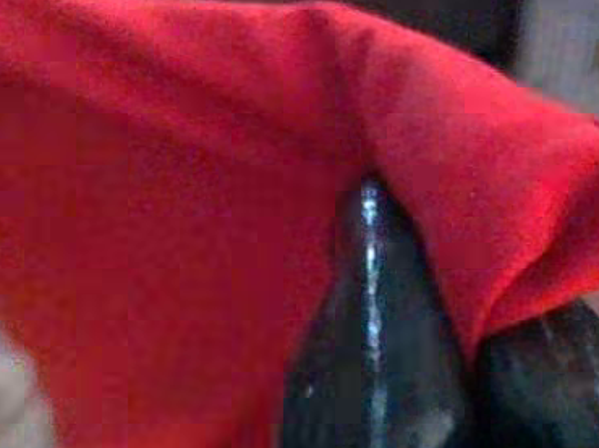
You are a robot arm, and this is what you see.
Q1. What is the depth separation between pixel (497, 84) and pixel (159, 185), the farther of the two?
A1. 5.6 cm

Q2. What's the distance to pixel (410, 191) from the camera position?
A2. 7.1 cm

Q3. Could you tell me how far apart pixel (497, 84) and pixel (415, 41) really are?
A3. 1.6 cm

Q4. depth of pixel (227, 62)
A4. 10.3 cm

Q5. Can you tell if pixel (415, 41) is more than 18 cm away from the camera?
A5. no

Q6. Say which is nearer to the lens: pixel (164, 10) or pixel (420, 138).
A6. pixel (420, 138)

